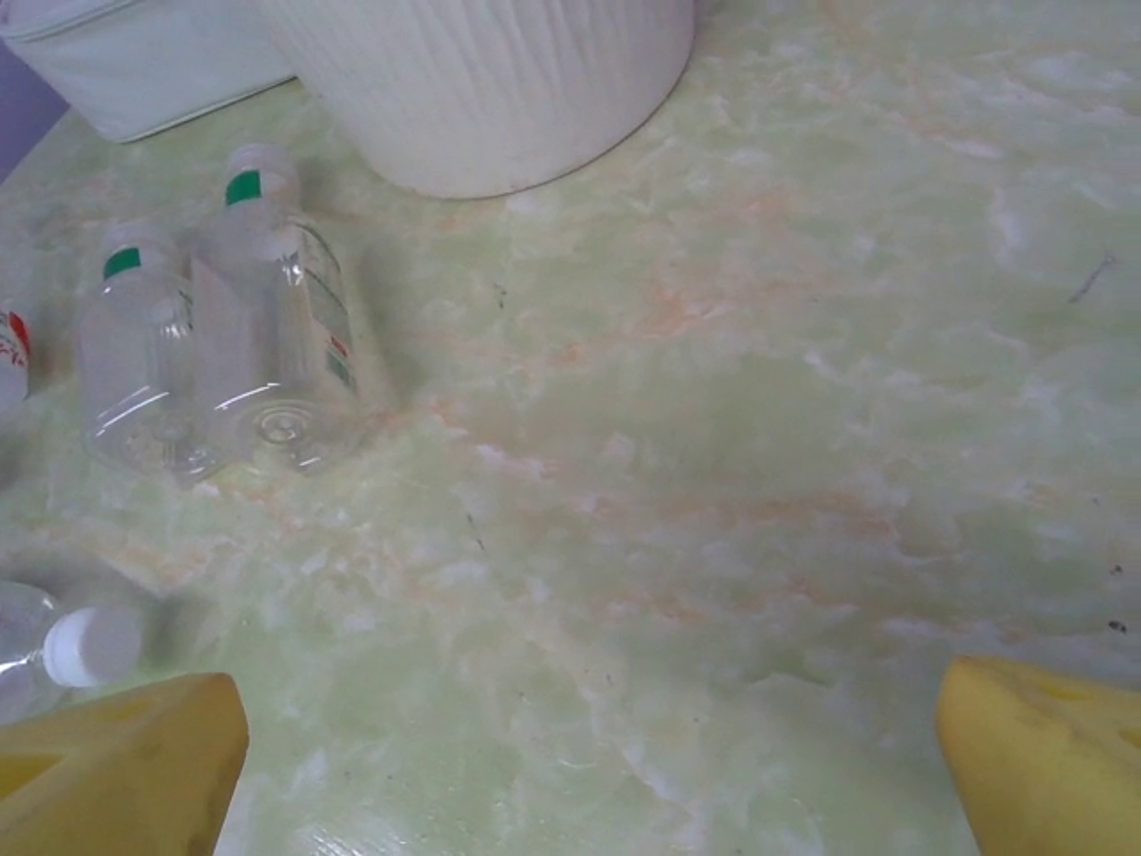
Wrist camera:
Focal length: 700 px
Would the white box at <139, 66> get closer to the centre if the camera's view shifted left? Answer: yes
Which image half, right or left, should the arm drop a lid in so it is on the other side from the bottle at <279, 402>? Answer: right
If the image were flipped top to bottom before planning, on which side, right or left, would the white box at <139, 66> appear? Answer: left
